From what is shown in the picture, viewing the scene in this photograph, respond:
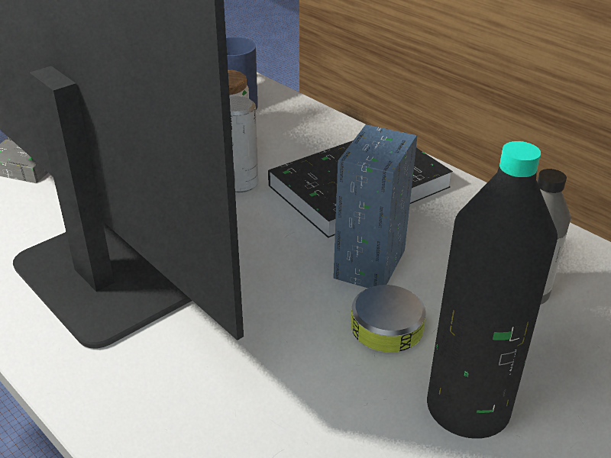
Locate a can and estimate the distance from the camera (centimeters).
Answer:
(387, 318), 84.7 centimeters

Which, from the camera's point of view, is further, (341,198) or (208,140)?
(341,198)

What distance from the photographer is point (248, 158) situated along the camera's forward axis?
107.6 cm

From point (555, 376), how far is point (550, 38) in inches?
22.97

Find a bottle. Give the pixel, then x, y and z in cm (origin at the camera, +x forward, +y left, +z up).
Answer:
(492, 298), at (64.7, -16.1, -6.0)

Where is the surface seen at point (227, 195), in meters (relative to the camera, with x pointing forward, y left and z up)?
(0.623, 0.065, 0.028)

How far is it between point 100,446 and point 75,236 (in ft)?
0.855

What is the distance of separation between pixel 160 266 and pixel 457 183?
0.520 meters

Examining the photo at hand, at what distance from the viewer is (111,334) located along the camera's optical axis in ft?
2.817

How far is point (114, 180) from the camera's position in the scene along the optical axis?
2.623 feet

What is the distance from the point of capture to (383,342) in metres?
0.838

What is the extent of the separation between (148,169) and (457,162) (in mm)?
826

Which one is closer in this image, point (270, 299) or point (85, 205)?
point (85, 205)

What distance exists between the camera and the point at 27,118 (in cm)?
93.6

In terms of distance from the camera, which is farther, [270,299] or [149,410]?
[270,299]

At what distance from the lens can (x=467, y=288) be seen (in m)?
0.656

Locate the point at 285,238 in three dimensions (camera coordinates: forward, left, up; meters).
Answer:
(1.021, 0.028, -0.013)

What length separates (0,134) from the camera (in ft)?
8.991

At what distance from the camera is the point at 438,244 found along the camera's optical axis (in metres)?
1.013
